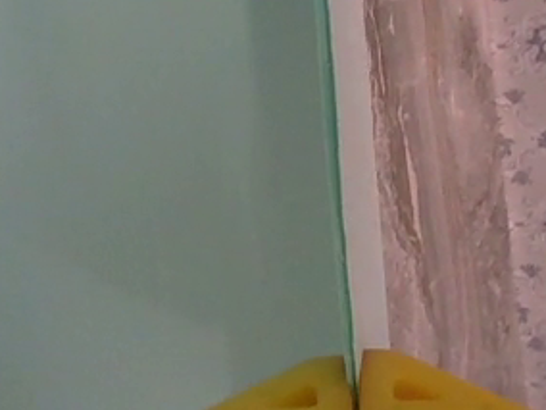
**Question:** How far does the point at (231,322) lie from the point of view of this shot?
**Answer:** Around 14.7 centimeters.

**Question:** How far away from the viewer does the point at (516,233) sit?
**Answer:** The depth is 47.6 centimeters.

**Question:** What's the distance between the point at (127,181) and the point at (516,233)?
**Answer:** About 37.2 centimeters.

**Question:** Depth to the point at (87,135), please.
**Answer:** Estimated at 15.4 centimeters.

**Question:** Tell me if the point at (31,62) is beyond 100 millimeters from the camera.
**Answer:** yep

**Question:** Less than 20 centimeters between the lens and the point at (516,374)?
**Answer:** nope

